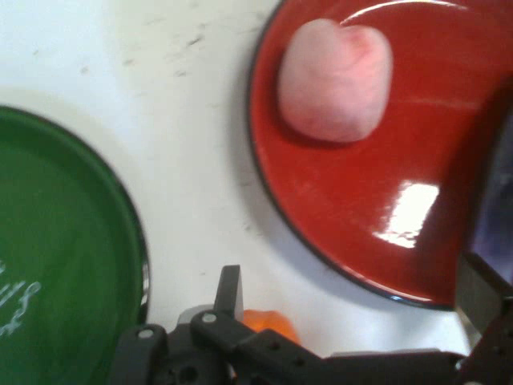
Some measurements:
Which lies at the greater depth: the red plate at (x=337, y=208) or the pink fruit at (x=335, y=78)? The red plate, it's more distant.
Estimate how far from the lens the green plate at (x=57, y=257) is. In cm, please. Approximately 29.8 cm.
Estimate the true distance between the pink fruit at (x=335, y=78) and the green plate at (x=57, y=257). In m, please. Roughly 0.196 m in a straight line.
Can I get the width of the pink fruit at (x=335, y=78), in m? It's about 0.066 m across.
